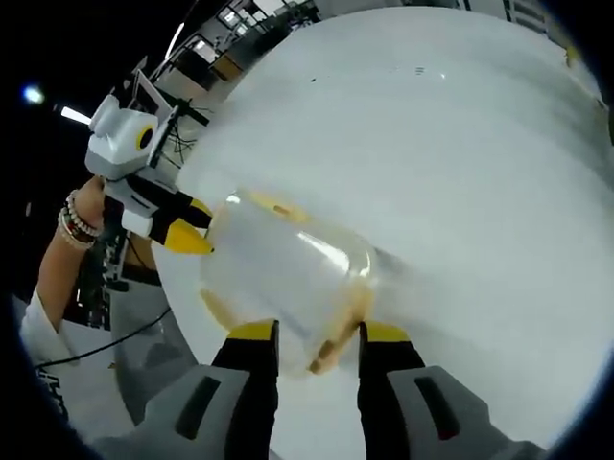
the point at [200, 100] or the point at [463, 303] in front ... point at [463, 303]
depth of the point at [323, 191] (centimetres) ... 23.4
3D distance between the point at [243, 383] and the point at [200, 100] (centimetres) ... 664.8
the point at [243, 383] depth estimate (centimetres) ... 4.9
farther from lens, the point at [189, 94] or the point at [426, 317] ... point at [189, 94]
